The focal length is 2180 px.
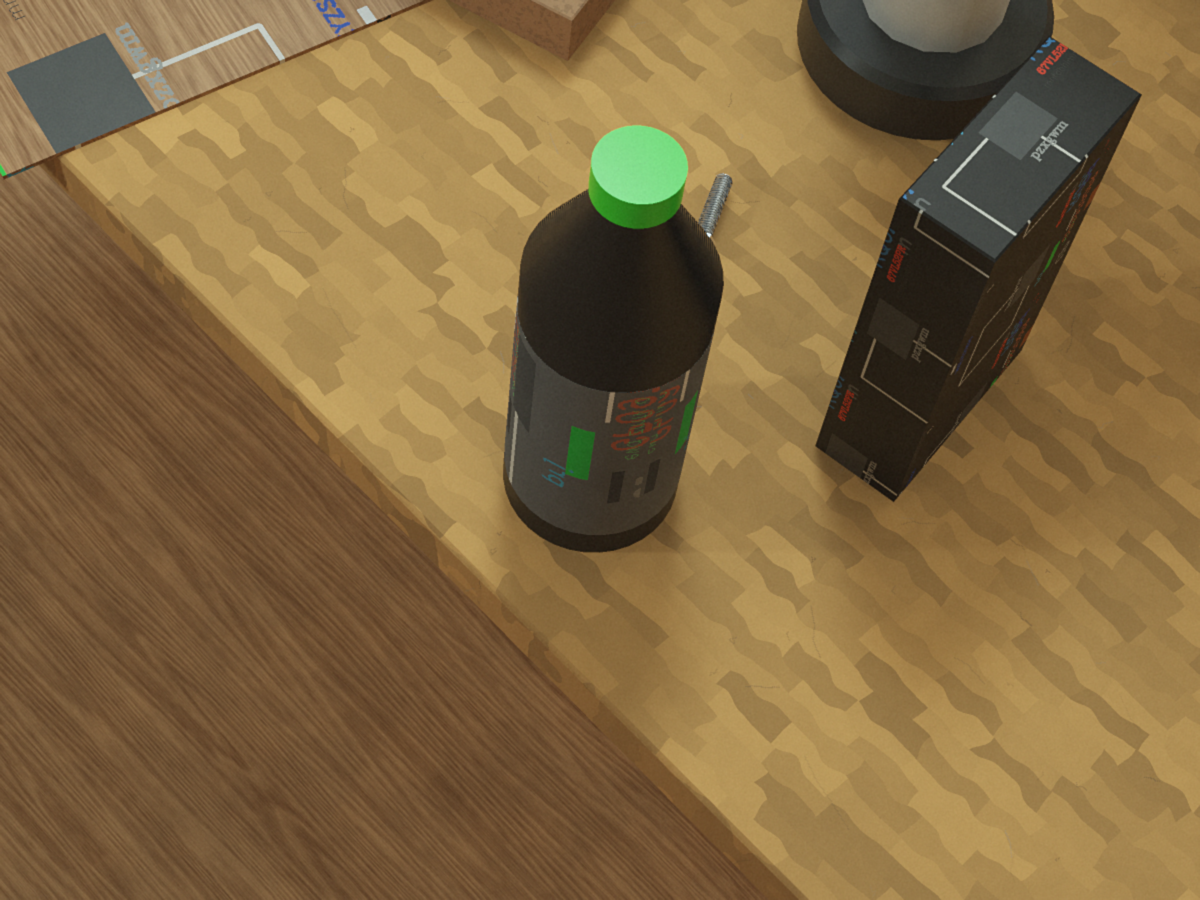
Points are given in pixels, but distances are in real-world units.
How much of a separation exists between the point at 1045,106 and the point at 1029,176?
3.1 cm

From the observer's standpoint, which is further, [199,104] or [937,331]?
[199,104]

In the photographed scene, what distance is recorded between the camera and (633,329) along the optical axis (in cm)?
70.3

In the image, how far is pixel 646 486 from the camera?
79.4 centimetres

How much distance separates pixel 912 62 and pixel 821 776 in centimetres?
31.1

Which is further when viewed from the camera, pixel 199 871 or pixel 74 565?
pixel 74 565

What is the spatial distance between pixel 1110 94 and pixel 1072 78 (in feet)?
0.05

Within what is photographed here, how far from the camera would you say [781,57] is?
0.96 m

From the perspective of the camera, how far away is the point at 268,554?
1.64 metres

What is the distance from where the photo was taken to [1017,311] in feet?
2.67

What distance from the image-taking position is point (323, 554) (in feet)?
5.38

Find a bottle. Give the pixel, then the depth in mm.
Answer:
(610,349), 707 mm

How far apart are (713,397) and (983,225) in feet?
0.60

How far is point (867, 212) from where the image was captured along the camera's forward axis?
920 mm

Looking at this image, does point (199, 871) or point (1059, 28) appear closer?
point (1059, 28)

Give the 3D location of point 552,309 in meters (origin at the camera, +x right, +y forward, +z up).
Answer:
(-0.015, 0.709, 0.046)

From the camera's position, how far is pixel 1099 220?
0.93 m

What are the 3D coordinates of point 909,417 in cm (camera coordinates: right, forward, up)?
(11.4, 80.2, 1.2)
